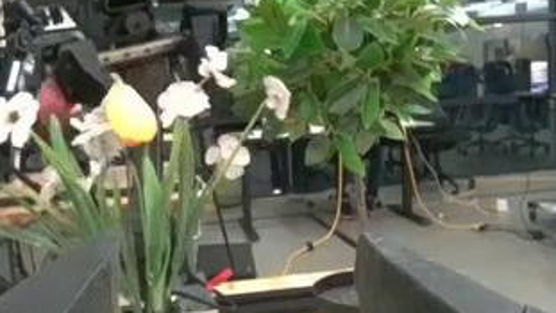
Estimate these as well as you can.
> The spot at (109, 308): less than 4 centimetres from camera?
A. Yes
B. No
B
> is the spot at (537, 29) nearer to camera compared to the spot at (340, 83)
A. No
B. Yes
A
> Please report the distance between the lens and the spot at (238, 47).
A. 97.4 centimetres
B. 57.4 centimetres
B
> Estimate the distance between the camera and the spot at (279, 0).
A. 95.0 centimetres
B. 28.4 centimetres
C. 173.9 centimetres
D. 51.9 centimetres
D
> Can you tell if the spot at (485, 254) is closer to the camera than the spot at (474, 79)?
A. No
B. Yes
B
